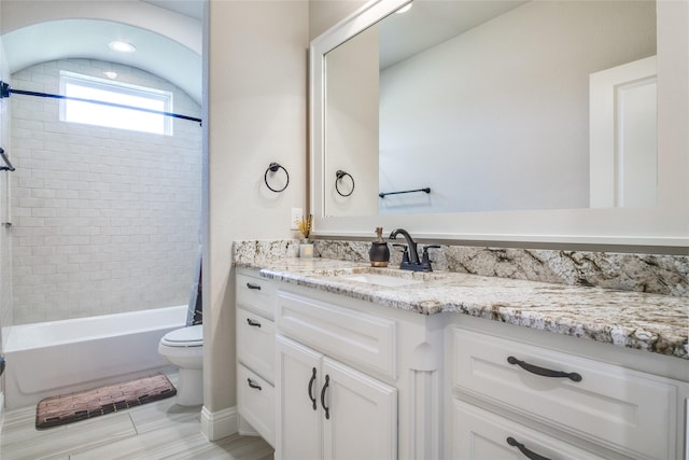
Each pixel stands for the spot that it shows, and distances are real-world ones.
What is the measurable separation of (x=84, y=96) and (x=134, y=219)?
1.13m

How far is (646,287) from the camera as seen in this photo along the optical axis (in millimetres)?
981

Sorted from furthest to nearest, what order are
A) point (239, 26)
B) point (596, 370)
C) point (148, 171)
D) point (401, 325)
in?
point (148, 171) > point (239, 26) > point (401, 325) > point (596, 370)

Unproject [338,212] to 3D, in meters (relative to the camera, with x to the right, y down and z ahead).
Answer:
(-0.03, -0.10, 2.09)

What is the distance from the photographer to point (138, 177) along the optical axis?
3346 millimetres

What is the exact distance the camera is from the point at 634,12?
3.48 feet

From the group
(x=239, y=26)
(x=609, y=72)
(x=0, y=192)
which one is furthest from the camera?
(x=0, y=192)

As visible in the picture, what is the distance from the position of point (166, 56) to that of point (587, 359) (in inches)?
134

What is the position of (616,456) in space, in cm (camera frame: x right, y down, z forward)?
(48, 40, 64)

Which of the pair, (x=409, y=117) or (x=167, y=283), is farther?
(x=167, y=283)

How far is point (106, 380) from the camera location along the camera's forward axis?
2.46 meters

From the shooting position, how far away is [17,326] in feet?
9.14

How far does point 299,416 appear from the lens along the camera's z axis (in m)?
1.27

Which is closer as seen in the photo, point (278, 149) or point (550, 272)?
point (550, 272)

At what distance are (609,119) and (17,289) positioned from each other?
12.7 feet

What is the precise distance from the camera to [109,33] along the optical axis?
2.62 meters

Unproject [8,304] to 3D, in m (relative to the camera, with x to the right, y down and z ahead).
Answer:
(-2.36, 0.52, 2.58)

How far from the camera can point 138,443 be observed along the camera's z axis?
180cm

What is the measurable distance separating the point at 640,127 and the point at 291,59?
69.5 inches

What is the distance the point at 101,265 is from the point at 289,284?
2649mm

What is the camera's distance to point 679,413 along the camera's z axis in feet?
1.89

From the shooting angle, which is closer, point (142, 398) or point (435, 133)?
point (435, 133)

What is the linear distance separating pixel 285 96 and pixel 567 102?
4.82ft
